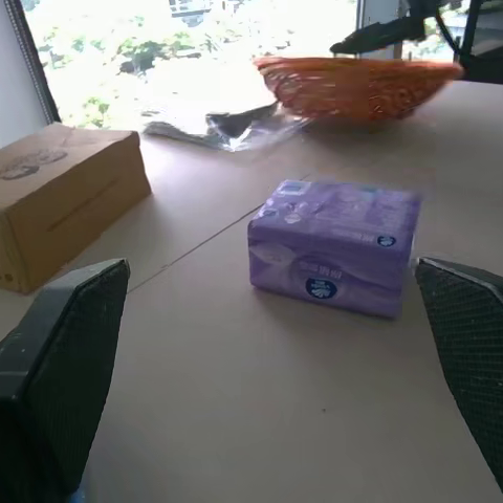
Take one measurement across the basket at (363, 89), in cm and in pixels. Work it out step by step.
True span ~ 20.2 cm
Endpoints: (267, 86), (435, 92)
Span in pixels = sqrt((435 - 267)**2 + (92 - 86)**2) = 168 px
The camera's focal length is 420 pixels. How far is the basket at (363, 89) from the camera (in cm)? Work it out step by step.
Distance from the camera = focal length * true span / span in pixels = 420 * 20.2 / 168 = 50.5 cm
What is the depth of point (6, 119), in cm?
80.0
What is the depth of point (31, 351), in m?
0.060
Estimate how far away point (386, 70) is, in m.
0.467
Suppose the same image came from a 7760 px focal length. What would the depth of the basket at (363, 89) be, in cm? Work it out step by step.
Distance from the camera = focal length * true span / span in pixels = 7760 * 20.2 / 168 = 933.0 cm
